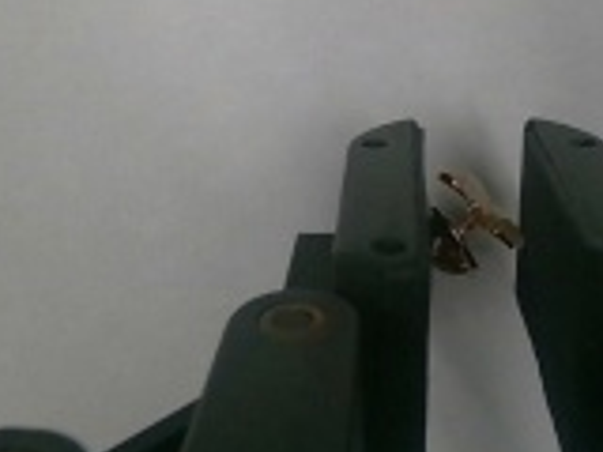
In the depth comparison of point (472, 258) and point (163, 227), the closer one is point (472, 258).
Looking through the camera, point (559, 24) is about 110 mm away.
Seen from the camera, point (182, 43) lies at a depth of 114 mm.
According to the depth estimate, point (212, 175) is 118 mm from the camera.
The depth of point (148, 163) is 118 mm.
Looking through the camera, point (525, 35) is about 110 mm away.
